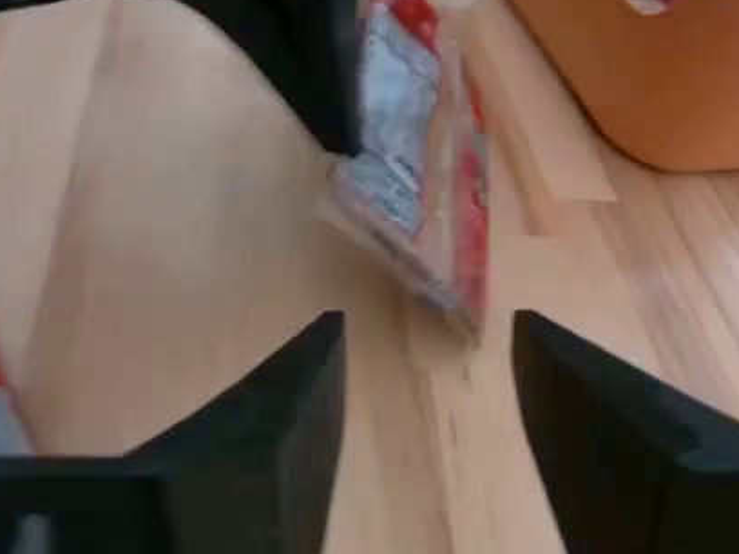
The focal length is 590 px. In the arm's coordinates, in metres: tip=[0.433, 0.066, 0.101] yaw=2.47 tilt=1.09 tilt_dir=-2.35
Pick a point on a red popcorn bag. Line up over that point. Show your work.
Red popcorn bag: pixel (412, 147)
Where the gripper would land: (337, 510)
Error right in the picture ≈ 0.010 m
Error up in the picture ≈ 0.103 m
Picture right, in the arm's axes = (cos(yaw), sin(yaw)) = (cos(2.47), sin(2.47)) = (-0.783, 0.622)
Picture up, in the arm's axes = (-sin(yaw), cos(yaw)) = (-0.622, -0.783)
Move = error right * picture right + error up * picture up = 0.010 * (-0.783, 0.622) + 0.103 * (-0.622, -0.783) = (-0.072, -0.074) m
New position = tip + move = (0.433, 0.066) + (-0.072, -0.074) = (0.361, -0.008) m
Distance to move = sqrt((-0.072)^2 + (-0.074)^2) = 0.103 m
Lined up before moving (within 0.02 m)? 0.103 >= 0.02, so no
